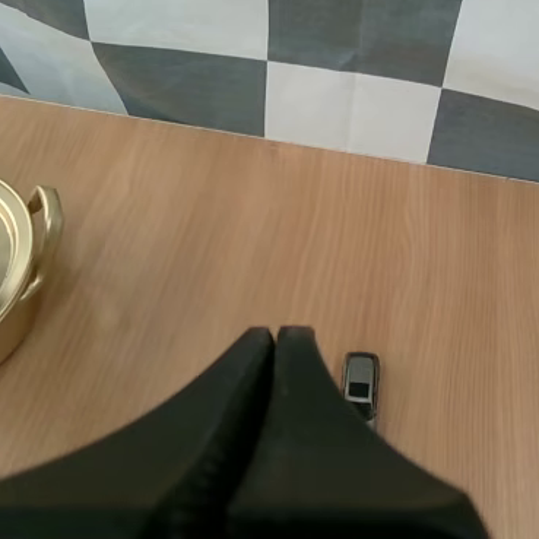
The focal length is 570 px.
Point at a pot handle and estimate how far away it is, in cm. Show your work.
Position in the image: (44, 199)
Endpoints: (40, 287), (47, 187)
Size in pixels = √((47 - 40)² + (287 - 187)²) = 100 px
Physical size ≈ 6.8 cm
Depth = focal length × physical size / size in pixels = 570 × 6.8 / 100 = 38.8 cm
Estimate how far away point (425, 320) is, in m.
0.444
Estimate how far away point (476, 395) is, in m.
0.412
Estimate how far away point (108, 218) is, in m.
0.481
